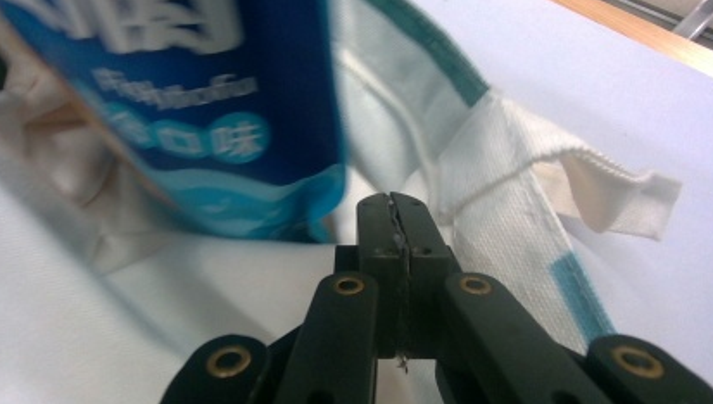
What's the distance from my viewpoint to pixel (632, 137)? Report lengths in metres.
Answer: 0.22 metres
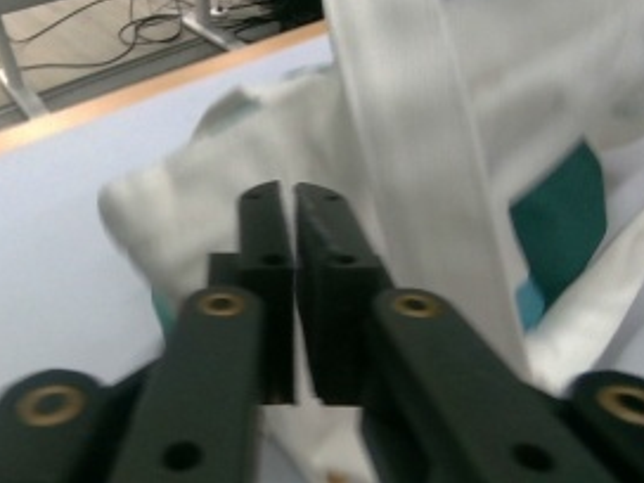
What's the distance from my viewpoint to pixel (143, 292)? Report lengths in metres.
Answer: 0.29 metres
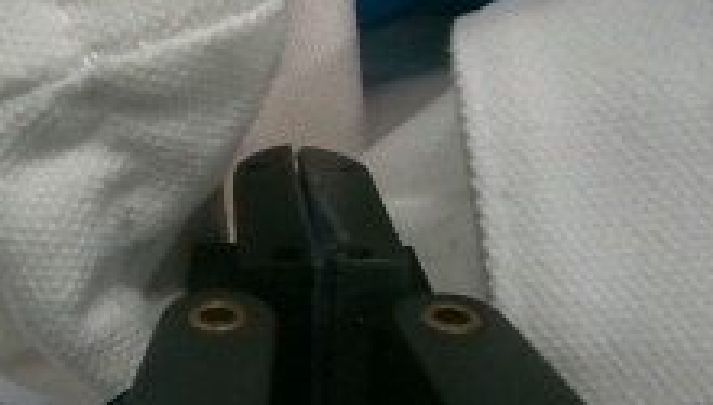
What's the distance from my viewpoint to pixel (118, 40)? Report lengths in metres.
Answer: 0.08 metres
